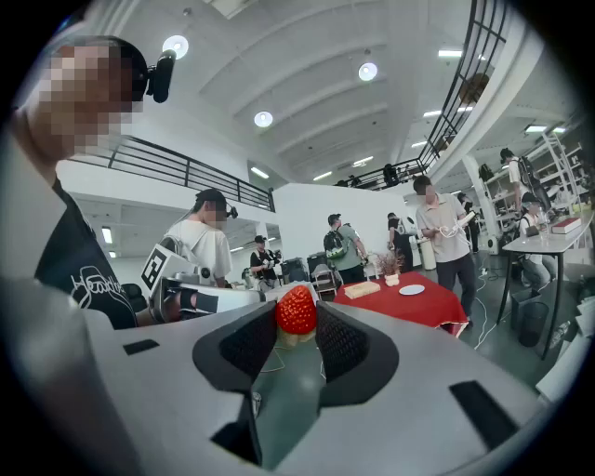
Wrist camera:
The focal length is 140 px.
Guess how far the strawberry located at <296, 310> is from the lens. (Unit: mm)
Estimated at 102mm.
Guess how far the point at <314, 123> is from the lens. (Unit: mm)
Estimated at 4411mm.
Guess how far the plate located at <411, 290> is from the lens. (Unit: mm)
Estimated at 686mm.
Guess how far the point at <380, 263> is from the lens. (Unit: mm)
Estimated at 931mm.
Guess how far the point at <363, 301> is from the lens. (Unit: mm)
Estimated at 794mm.
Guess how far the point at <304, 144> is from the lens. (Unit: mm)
Estimated at 5290mm.
